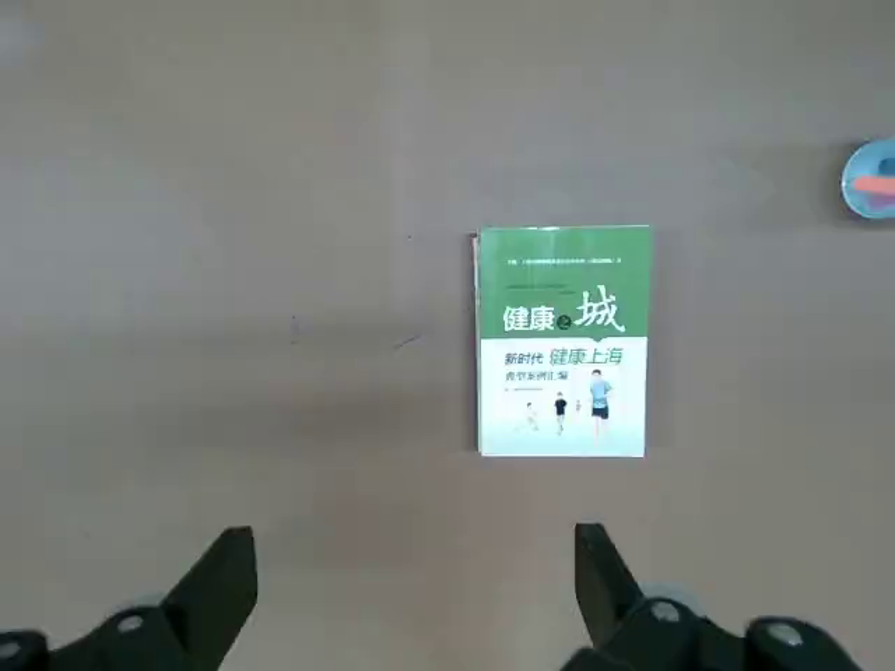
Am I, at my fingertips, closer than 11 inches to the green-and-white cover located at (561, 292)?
no

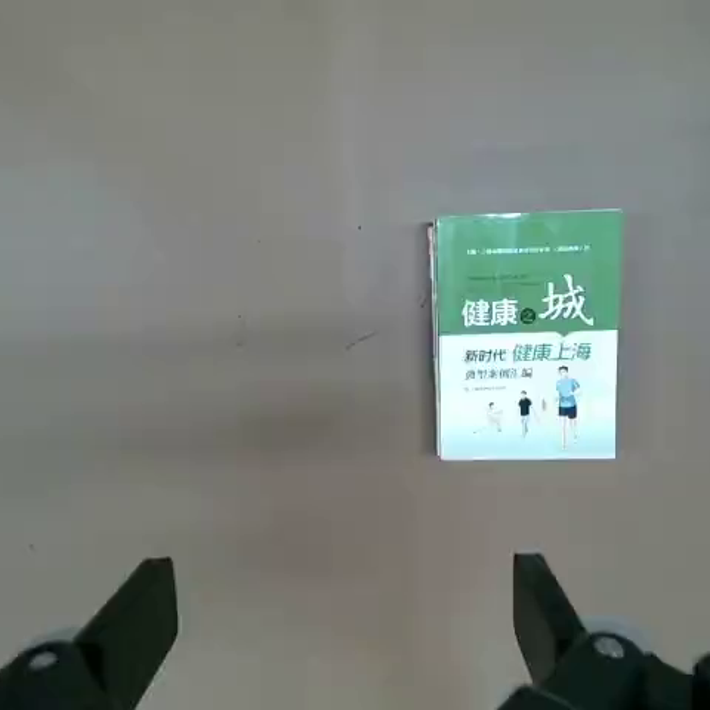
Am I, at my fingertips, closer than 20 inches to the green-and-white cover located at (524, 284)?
yes

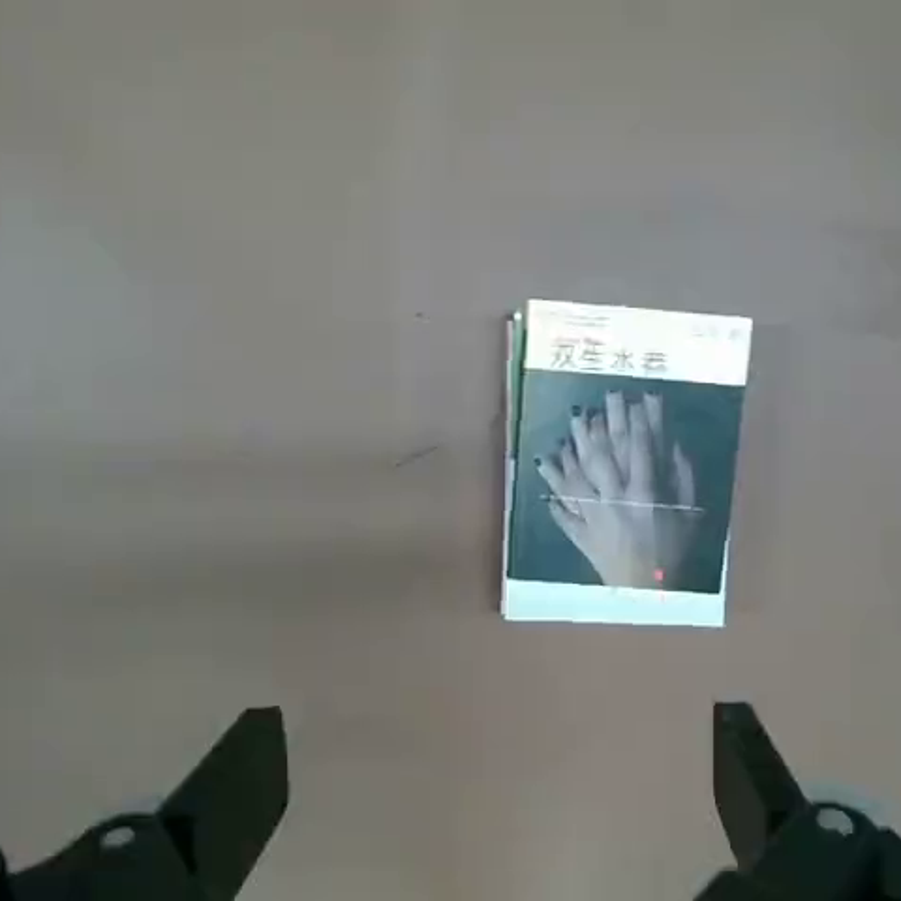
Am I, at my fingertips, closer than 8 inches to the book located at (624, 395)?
no

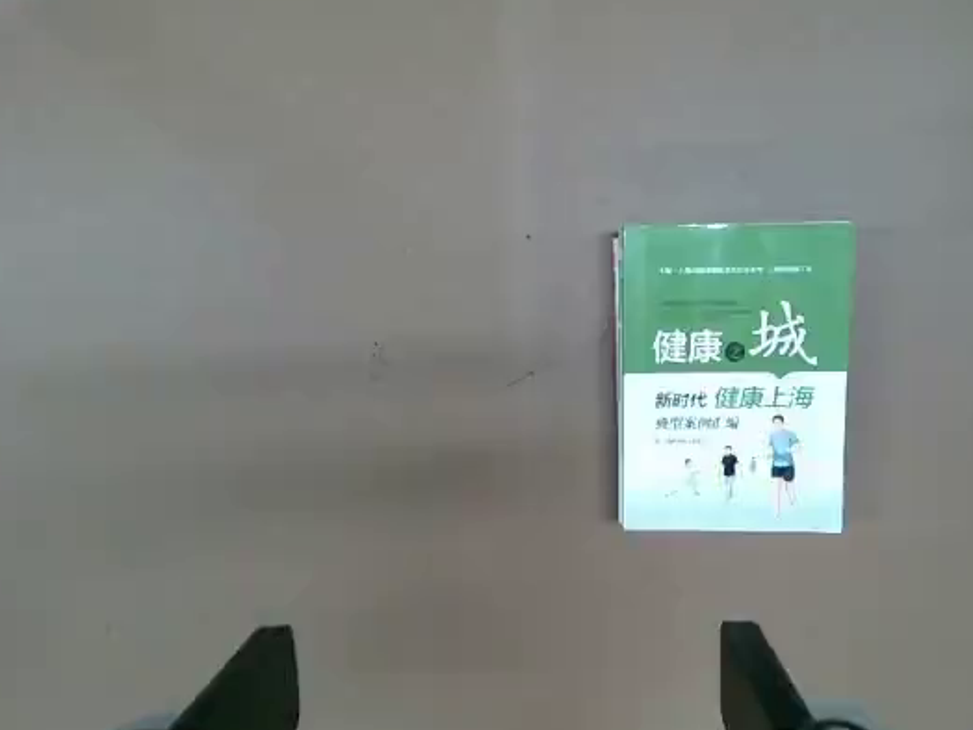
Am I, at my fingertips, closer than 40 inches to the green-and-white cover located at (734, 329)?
yes

